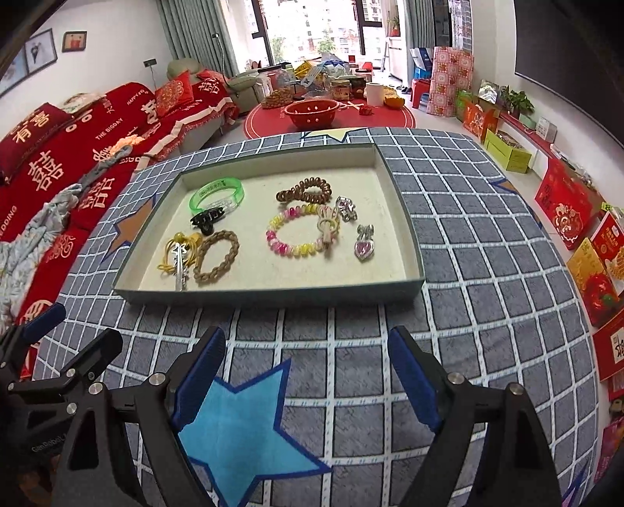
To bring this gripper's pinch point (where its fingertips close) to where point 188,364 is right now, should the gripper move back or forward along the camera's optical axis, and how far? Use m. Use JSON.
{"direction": "back", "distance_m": 0.051}

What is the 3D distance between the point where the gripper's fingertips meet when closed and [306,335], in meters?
0.049

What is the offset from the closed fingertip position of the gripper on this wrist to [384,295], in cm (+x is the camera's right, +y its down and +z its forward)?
(5.6, -1.6, 3.8)

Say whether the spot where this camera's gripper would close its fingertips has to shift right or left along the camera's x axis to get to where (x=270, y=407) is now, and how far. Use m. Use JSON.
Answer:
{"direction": "left", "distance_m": 0.026}

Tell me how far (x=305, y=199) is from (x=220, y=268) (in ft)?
0.369

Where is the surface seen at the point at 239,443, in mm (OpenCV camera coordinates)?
(-47, 125, 132)

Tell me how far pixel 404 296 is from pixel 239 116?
2.663m

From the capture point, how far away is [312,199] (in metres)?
0.251

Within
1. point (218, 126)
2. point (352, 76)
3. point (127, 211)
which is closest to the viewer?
point (127, 211)

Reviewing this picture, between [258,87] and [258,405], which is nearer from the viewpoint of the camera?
[258,405]

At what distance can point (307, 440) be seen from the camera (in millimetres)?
130

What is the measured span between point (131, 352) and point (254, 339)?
5.42 inches

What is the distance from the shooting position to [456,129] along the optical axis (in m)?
1.577

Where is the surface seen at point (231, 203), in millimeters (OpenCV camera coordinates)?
(-90, -76, 273)

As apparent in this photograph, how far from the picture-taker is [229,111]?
6.085ft

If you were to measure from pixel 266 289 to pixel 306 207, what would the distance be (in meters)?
0.117

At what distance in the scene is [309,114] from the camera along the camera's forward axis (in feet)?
1.994

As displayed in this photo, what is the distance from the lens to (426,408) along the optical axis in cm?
6.3

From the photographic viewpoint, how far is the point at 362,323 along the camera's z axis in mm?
175

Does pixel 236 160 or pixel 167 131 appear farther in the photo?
pixel 167 131

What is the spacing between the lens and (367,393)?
5.65 inches

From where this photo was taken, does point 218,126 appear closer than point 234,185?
No

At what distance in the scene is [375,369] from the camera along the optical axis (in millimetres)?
153

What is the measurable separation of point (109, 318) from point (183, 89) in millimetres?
2185

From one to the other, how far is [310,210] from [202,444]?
0.239 metres

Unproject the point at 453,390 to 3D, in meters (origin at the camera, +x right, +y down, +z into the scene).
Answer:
(0.050, 0.042, 0.062)

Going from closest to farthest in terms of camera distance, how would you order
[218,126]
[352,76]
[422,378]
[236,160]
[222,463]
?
[422,378] < [222,463] < [236,160] < [352,76] < [218,126]
